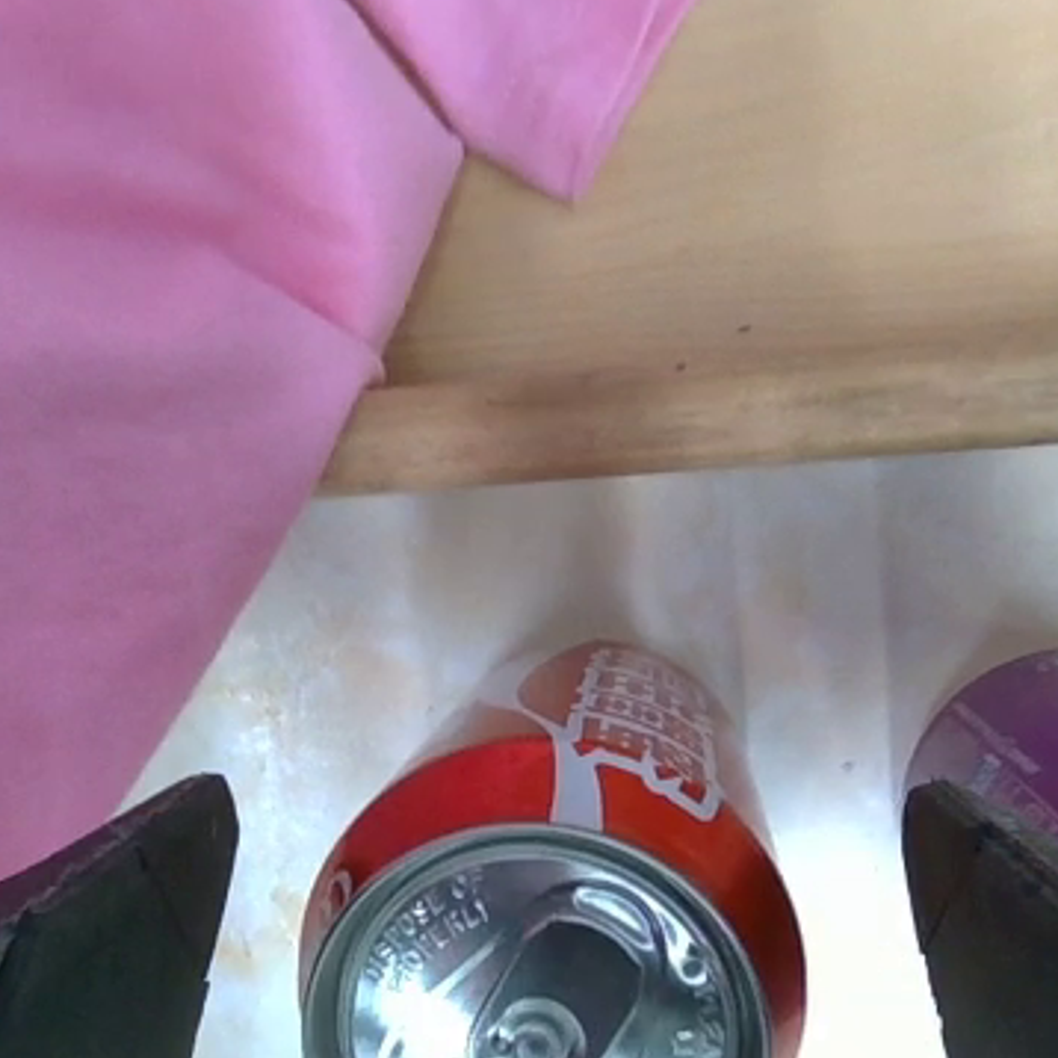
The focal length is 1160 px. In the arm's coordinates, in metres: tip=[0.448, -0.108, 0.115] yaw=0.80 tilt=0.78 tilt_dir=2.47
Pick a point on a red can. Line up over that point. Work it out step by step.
Red can: at (551, 973)
Going straight down, the gripper lands at: (569, 812)
Offset right in the picture ~ 0.000 m
Offset up in the picture ~ -0.015 m
Picture right, in the arm's axes = (cos(yaw), sin(yaw)) = (cos(0.80), sin(0.80)) = (0.697, 0.717)
Picture up, in the arm's axes = (-sin(yaw), cos(yaw)) = (-0.717, 0.697)
Move = offset right * picture right + offset up * picture up = 0.000 * (0.697, 0.717) + (-0.015) * (-0.717, 0.697) = (0.011, -0.010) m
Target = tip + move = (0.448, -0.108) + (0.011, -0.010) = (0.459, -0.118) m
Distance to move = sqrt(0.011**2 + (-0.010)**2) = 0.015 m
Already lined up (within 0.02 m)? 0.015 < 0.02, so yes
